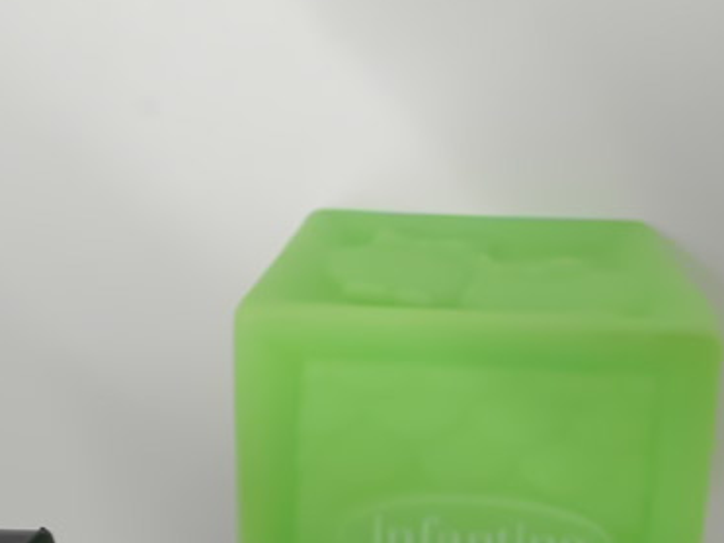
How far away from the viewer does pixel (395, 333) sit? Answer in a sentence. The range from the camera to pixel (395, 333) is 0.110 m.
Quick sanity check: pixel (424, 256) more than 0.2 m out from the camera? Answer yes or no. No.
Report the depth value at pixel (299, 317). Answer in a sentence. From where the picture was taken, pixel (299, 317) is about 0.111 m away.
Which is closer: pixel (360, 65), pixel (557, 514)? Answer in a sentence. In the depth comparison of pixel (360, 65) and pixel (557, 514), the closer one is pixel (557, 514).
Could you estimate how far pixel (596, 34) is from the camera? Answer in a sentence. By my estimate, pixel (596, 34) is 0.148 m from the camera.
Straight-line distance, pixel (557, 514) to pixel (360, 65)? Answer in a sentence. The estimated distance from pixel (360, 65) to pixel (557, 514) is 0.076 m.
